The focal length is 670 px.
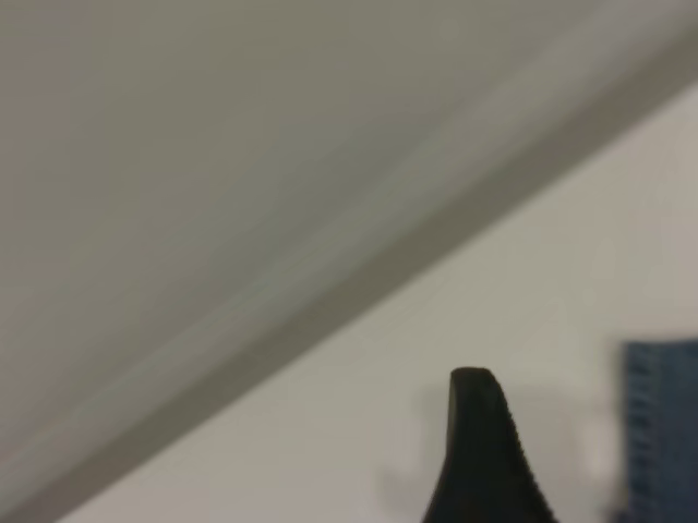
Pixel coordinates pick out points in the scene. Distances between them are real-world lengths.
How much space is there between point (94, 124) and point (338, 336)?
235 millimetres

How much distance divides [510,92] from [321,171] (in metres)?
0.16

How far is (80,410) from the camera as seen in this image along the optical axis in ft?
1.62

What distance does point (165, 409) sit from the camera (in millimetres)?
516

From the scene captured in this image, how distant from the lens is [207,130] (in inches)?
13.87

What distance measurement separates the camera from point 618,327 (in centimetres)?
45.1

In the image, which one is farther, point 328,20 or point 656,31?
point 656,31

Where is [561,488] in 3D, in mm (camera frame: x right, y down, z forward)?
(130, 140, 429)

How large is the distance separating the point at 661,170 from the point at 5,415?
48.1 cm

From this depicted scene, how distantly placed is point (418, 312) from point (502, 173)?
123mm

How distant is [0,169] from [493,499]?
0.30m

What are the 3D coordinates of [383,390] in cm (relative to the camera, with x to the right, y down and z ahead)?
(1.9, 8.6, 47.0)

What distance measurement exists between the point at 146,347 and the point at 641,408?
13.13 inches

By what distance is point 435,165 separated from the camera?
48.8 cm

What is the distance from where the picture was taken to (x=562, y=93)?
1.639ft

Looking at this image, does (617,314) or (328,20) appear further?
(617,314)

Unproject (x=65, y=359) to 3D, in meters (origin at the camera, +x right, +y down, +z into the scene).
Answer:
(-0.188, 0.058, 0.436)

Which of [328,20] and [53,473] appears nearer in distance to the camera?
[328,20]

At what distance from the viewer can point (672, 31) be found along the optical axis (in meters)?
0.51

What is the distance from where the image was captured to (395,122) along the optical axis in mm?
425

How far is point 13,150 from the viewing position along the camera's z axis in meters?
0.30
